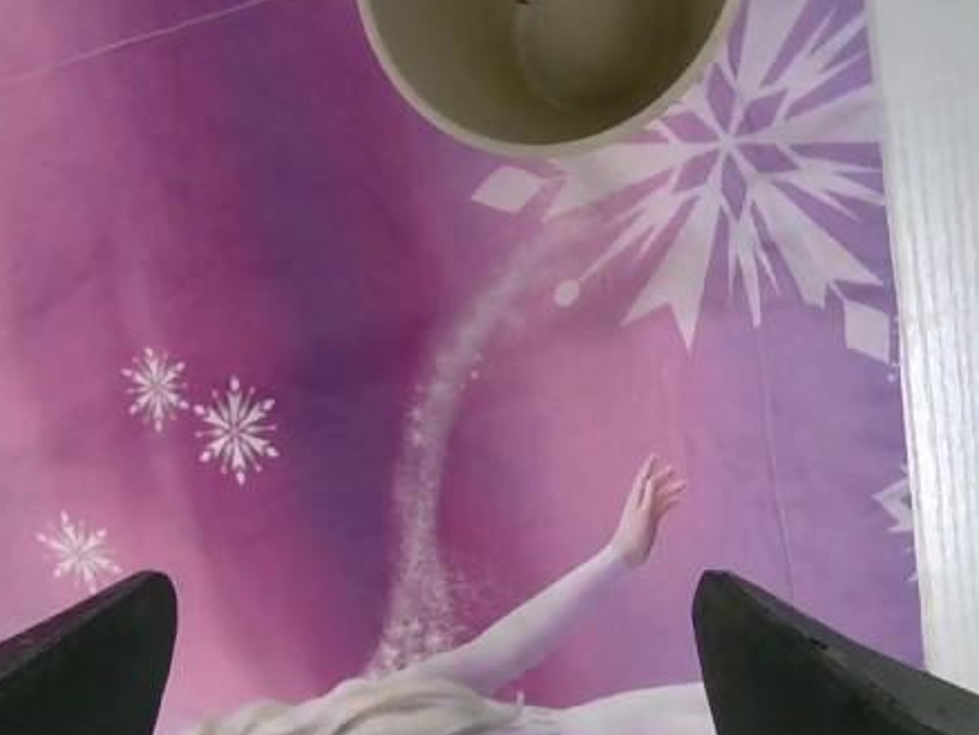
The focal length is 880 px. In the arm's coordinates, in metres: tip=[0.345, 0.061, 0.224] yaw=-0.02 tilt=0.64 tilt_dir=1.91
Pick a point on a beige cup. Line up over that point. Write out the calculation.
Beige cup: pixel (548, 21)
Where the gripper would land: (569, 374)
Gap right in the picture: about -0.014 m
Gap up in the picture: about 0.126 m
Picture right, in the arm's axes = (cos(yaw), sin(yaw)) = (cos(-0.02), sin(-0.02)) = (1.000, -0.020)
Picture up, in the arm's axes = (-sin(yaw), cos(yaw)) = (0.020, 1.000)
Move = gap right * picture right + gap up * picture up = -0.014 * (1.000, -0.020) + 0.126 * (0.020, 1.000) = (-0.011, 0.126) m
Goal = tip + move = (0.345, 0.061) + (-0.011, 0.126) = (0.334, 0.187) m
Distance to move = sqrt((-0.011)^2 + 0.126^2) = 0.126 m
Already lined up (within 0.02 m)? 0.126 >= 0.02, so no
